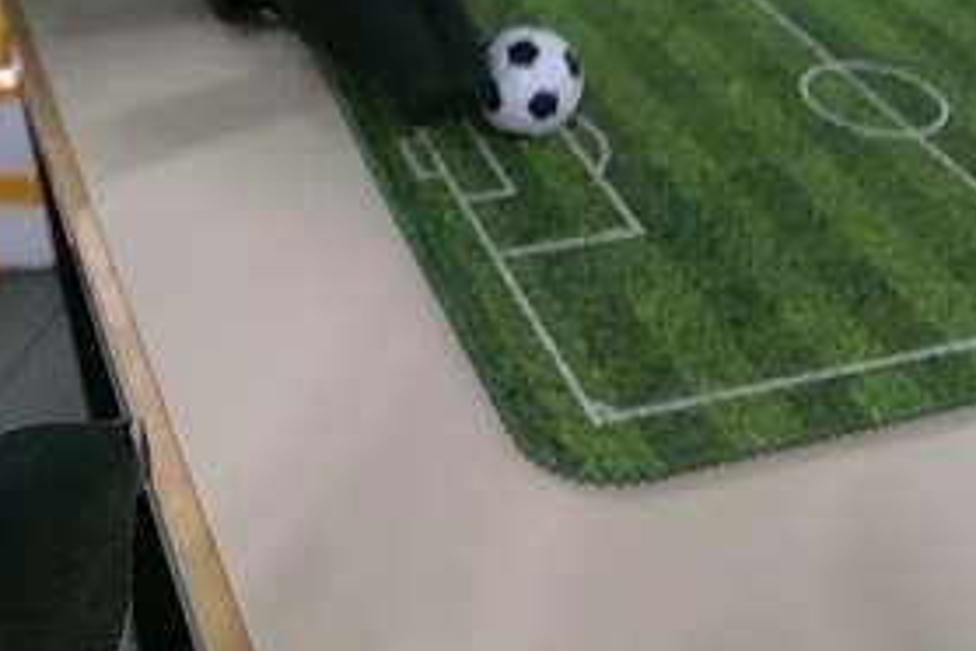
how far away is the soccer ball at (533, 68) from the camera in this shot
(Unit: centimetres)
28 centimetres
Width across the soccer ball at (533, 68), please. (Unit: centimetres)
2 centimetres
